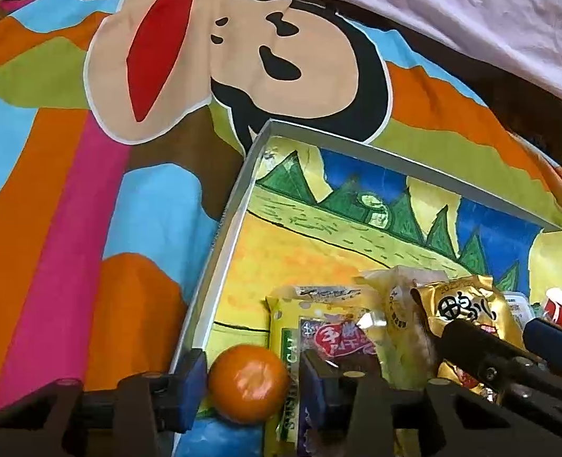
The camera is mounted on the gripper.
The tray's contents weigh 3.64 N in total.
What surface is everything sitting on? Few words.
Colourful cartoon-print cloth
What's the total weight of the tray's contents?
The tray's contents weigh 3.64 N in total.
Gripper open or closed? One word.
Open
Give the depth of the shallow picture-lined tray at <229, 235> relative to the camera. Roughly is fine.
About 9 inches
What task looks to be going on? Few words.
Picking or placing a round orange fruit
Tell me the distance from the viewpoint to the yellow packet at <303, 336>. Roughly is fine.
About 7 inches
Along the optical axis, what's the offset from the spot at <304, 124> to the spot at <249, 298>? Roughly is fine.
About -4 inches
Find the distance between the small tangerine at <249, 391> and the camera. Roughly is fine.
About 5 inches
